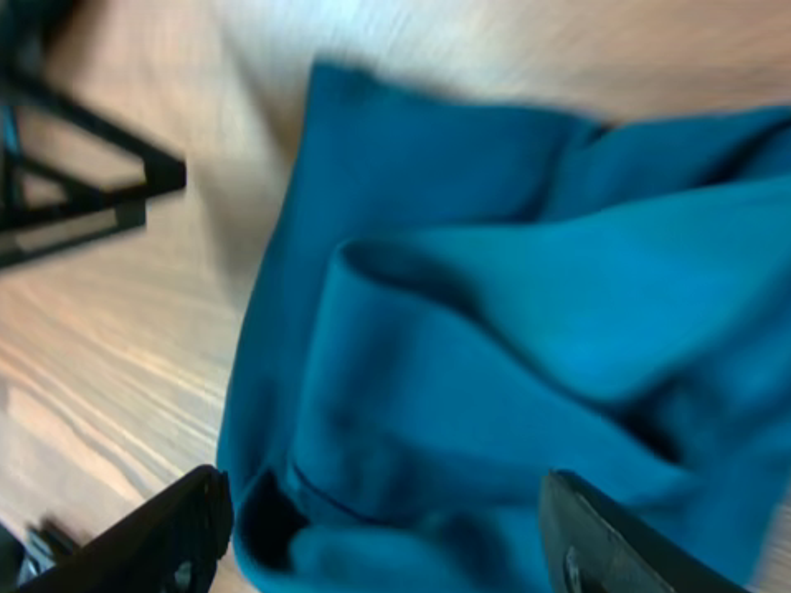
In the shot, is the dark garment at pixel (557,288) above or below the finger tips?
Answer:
above
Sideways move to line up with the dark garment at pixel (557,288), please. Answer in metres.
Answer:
right 0.065m
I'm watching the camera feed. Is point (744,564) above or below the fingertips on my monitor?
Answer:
below
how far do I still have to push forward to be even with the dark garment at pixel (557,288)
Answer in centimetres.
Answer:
~11.7cm
